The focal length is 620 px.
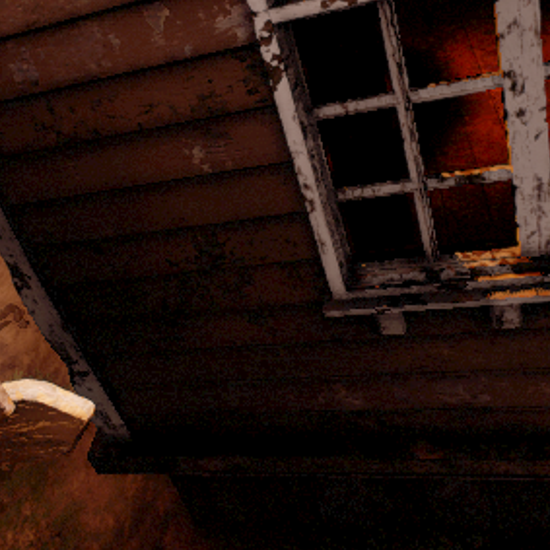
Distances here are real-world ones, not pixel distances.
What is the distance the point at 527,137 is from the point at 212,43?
101cm

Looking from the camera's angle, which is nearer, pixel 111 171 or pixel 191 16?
pixel 191 16

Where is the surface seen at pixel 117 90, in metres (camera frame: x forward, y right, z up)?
(1.96, -0.53, 0.62)

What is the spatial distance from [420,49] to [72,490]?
4867 millimetres

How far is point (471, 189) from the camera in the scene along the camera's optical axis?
419cm

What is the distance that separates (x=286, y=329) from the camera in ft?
8.57

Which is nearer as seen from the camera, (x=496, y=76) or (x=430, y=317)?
(x=496, y=76)

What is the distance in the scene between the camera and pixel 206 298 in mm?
2552

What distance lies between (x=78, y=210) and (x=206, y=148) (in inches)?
24.3

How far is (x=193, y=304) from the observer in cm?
258

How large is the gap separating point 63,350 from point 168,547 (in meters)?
1.63

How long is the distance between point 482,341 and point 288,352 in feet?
2.45

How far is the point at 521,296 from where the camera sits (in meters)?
2.22

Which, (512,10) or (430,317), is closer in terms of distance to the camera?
(512,10)

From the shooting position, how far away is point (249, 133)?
2017mm

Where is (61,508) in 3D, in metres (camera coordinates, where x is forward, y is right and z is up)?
(4.27, -1.41, -1.47)

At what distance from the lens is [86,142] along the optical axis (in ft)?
6.96

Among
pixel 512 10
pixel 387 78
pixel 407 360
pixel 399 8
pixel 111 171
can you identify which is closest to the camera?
pixel 512 10

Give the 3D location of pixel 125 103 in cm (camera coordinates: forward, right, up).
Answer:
(199, -50, 58)

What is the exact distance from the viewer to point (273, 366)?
2775mm

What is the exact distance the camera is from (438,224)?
13.2 ft

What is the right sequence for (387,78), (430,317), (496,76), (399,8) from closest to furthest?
(496,76) < (430,317) < (387,78) < (399,8)

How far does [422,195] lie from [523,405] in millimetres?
1042
